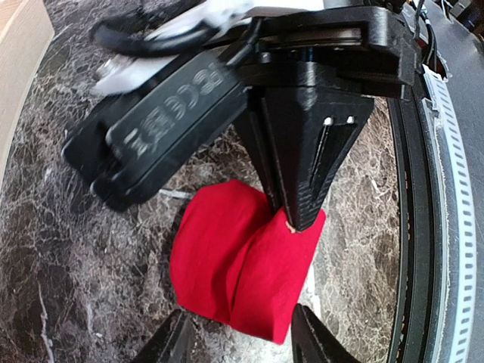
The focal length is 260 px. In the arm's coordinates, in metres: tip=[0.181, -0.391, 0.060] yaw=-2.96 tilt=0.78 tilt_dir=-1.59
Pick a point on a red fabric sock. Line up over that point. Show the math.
Red fabric sock: pixel (239, 264)
Going straight down, the gripper lands at: (227, 306)
Error right in the picture ≈ 0.007 m
Error up in the picture ≈ 0.022 m
Picture right, in the arm's axes = (cos(yaw), sin(yaw)) = (cos(-2.96), sin(-2.96)) = (-0.984, -0.181)
Picture up, in the arm's axes = (-sin(yaw), cos(yaw)) = (0.181, -0.984)
Move = error right · picture right + error up · picture up = 0.007 · (-0.984, -0.181) + 0.022 · (0.181, -0.984) = (-0.003, -0.023) m
Target = tip + move = (0.181, -0.391) + (-0.003, -0.023) = (0.178, -0.414) m
Distance to move = √((-0.003)² + (-0.023)²) = 0.023 m
Lined up already (within 0.02 m)? 0.023 ≥ 0.02, so no
